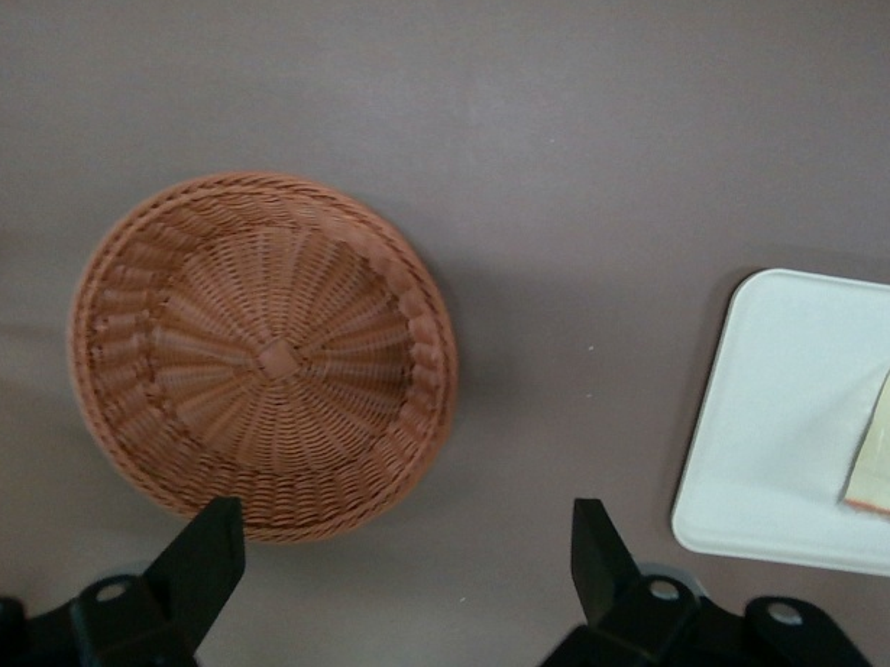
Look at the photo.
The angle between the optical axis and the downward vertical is 15°.
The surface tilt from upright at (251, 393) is 85°.
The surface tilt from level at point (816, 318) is 0°.
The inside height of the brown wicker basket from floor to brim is 4.4 cm.
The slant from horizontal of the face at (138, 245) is 57°.
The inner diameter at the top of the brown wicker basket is 27.4 cm.
